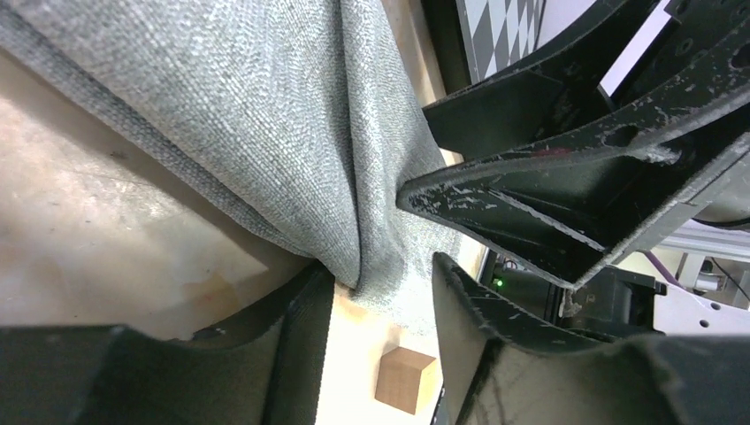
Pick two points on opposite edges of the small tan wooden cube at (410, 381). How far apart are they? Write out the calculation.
Real span ≈ 3.6 cm
Endpoints: (378, 371), (435, 389)
Apparent span = sqrt((435 - 378)^2 + (389 - 371)^2) = 60 px
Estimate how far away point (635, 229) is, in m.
0.129
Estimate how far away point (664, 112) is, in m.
0.109
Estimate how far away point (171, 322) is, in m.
0.096
